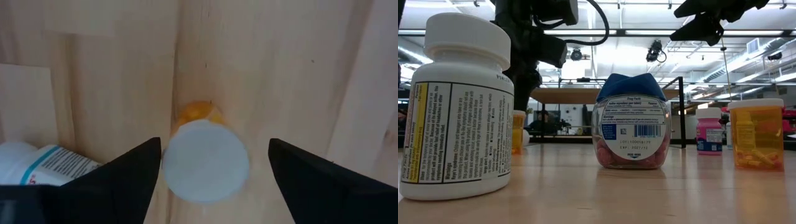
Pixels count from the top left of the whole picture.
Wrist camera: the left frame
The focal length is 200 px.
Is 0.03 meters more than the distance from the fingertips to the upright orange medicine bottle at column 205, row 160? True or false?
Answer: true
